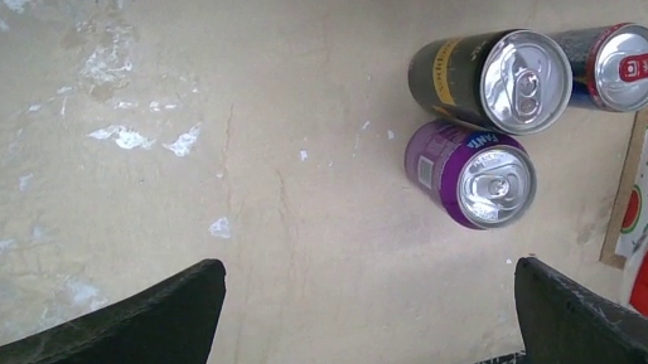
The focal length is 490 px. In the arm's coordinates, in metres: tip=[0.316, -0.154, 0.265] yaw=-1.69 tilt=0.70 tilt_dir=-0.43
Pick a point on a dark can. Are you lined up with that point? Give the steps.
Dark can: pixel (499, 81)
Spot straight below the gripper: (301, 165)
Offset right in the image ≈ 0.091 m
Offset up in the image ≈ 0.060 m
Image right, in the arm's axes = (cos(yaw), sin(yaw)) = (cos(-1.69), sin(-1.69)) = (-0.119, -0.993)
Image up, in the arm's axes = (-sin(yaw), cos(yaw)) = (0.993, -0.119)
Move = offset right · image right + offset up · image up = 0.091 · (-0.119, -0.993) + 0.060 · (0.993, -0.119) = (0.049, -0.098) m
Goal = tip + move = (0.316, -0.154) + (0.049, -0.098) = (0.365, -0.252) m
Distance to move = √(0.049² + (-0.098)²) = 0.110 m
Lined up (within 0.02 m)? 0.110 ≥ 0.02, so no
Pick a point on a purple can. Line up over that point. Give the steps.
Purple can: pixel (478, 173)
Spot straight below the gripper: (301, 165)
Offset right in the image ≈ 0.098 m
Offset up in the image ≈ 0.007 m
Image right, in the arm's axes = (cos(yaw), sin(yaw)) = (cos(-1.69), sin(-1.69)) = (-0.119, -0.993)
Image up, in the arm's axes = (-sin(yaw), cos(yaw)) = (0.993, -0.119)
Move = offset right · image right + offset up · image up = 0.098 · (-0.119, -0.993) + 0.007 · (0.993, -0.119) = (-0.005, -0.098) m
Goal = tip + move = (0.316, -0.154) + (-0.005, -0.098) = (0.311, -0.252) m
Distance to move = √((-0.005)² + (-0.098)²) = 0.098 m
Lined up to begin with (within 0.02 m)? 0.098 ≥ 0.02, so no
